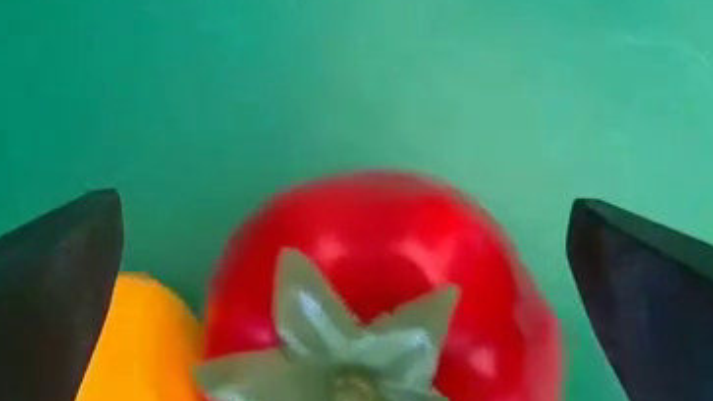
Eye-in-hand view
**By how much, and which way, is the red tomato at (397,236) off to the side of the gripper (millimetres)? Answer in JSON. Positive means right.**
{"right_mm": 7}

**What distance is the red tomato at (397,236) from the camera at (millimetres)? Answer in JSON.**
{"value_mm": 103}

